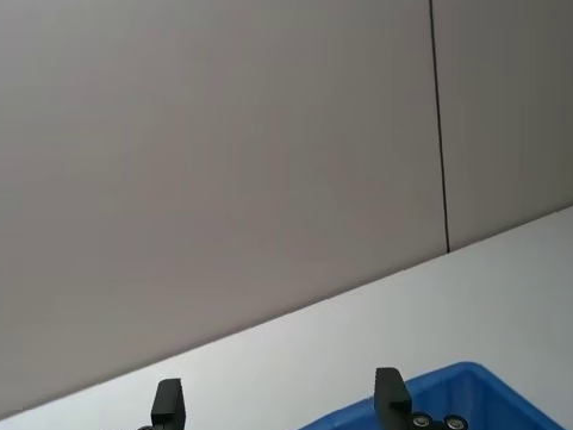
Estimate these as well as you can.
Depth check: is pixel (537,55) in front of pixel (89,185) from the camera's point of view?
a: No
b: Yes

a

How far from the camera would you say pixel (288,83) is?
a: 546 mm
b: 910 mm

a

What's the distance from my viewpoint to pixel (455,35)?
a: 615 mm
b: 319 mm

a

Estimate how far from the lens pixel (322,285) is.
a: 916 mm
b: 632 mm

b

